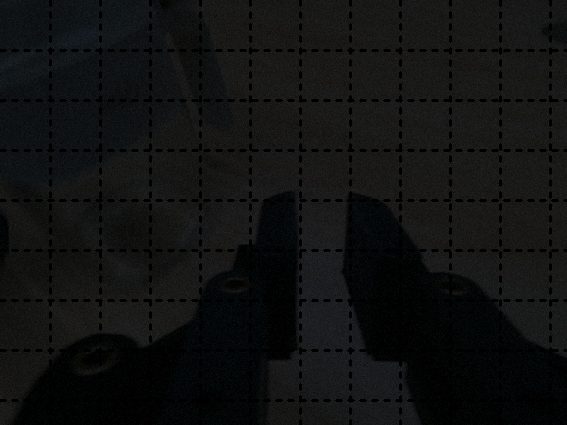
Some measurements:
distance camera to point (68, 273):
19.6cm.
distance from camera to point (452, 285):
7.3cm.
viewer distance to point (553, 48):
30.5cm.
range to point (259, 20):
39.7cm.
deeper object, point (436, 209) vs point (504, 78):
Point (504, 78).
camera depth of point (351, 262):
9.8cm.
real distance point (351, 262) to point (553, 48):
32.3cm.
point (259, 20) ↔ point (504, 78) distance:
24.3cm.
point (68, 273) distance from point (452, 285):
18.8cm.
